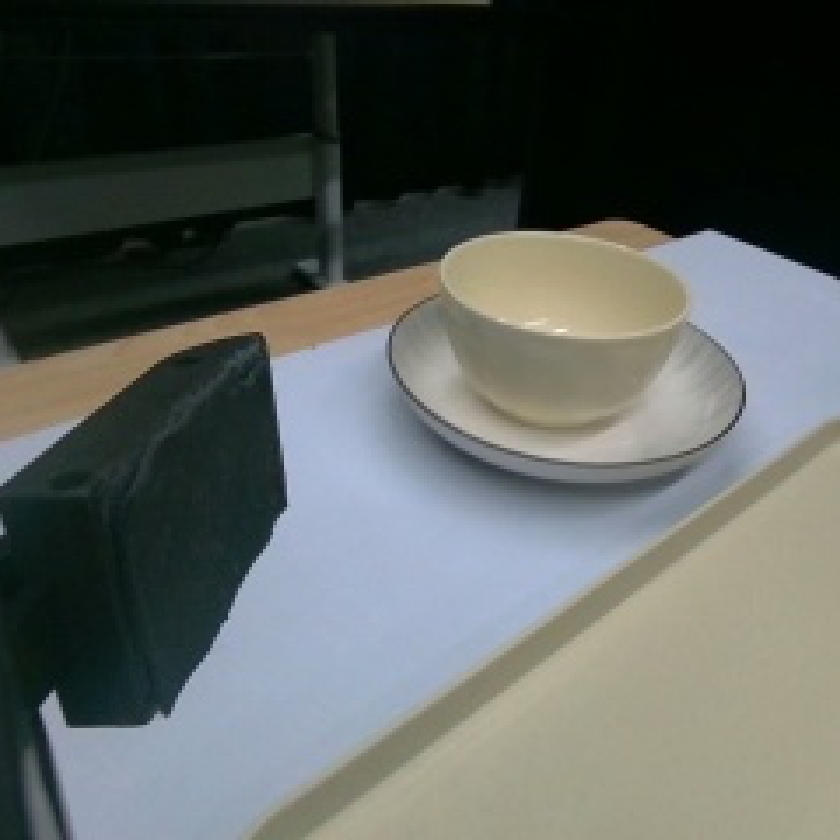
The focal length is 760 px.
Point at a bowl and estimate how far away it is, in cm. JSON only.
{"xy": [565, 306], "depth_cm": 42.3}
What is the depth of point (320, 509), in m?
0.321
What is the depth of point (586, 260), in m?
0.413
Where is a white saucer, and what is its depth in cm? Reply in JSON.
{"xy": [652, 435], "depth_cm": 38.2}
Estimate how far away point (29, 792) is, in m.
0.044
